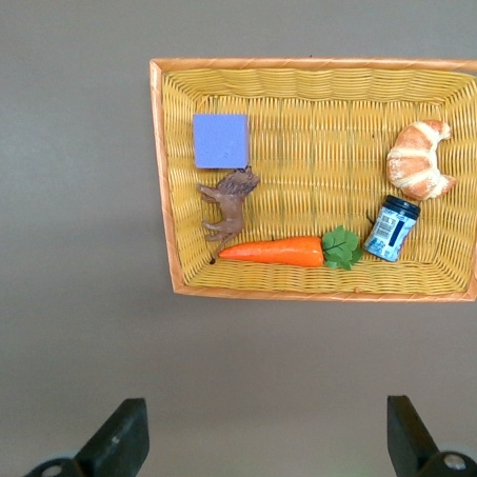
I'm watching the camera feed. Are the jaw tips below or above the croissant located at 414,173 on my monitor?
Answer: The jaw tips appear below the croissant located at 414,173 in the picture.
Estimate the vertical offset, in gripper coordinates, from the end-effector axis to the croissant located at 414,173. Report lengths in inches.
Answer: Move 4.7in up.
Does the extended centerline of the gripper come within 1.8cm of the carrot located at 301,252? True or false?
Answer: False
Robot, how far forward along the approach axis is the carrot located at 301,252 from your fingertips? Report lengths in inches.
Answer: I'd say 14.8in.
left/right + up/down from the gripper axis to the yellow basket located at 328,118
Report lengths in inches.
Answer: Go 2.2in right and 7.5in up.
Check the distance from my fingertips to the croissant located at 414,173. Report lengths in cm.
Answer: Around 39.7cm to the croissant located at 414,173.
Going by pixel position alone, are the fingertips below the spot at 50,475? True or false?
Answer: False.
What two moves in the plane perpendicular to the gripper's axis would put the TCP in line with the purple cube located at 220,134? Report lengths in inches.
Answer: Move the gripper 2.9in left and 6.3in up.
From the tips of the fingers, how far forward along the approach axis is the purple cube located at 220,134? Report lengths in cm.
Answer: That'd be 32.5cm.
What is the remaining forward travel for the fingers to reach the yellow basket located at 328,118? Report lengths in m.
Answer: Roughly 0.382m ahead of the tips.
